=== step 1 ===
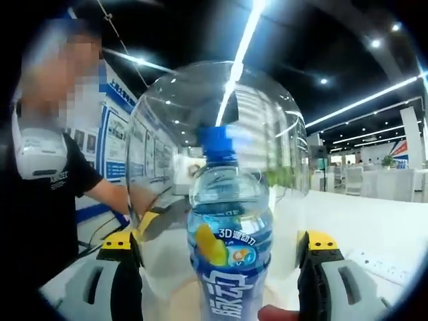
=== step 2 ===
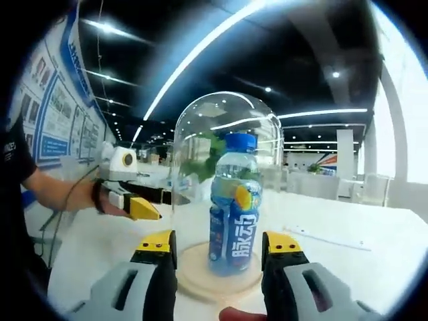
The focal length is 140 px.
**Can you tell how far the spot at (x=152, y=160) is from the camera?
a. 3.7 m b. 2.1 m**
a.

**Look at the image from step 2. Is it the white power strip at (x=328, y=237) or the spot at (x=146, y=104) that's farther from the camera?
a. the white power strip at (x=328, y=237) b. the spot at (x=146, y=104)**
b.

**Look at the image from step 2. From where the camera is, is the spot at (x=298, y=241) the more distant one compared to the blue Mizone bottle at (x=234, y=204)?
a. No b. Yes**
b.

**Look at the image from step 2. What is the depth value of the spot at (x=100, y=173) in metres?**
0.2 m.

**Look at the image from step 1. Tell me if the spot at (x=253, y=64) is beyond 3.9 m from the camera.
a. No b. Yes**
a.

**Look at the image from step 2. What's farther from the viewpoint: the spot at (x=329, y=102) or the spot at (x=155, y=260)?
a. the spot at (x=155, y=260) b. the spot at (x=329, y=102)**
b.

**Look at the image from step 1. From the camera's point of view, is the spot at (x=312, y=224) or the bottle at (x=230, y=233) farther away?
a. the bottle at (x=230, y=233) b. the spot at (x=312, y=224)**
b.

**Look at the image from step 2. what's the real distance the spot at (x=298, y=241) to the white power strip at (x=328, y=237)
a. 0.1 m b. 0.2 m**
a.

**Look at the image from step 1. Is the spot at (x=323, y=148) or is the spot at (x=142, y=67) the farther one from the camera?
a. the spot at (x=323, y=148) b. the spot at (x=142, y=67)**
a.

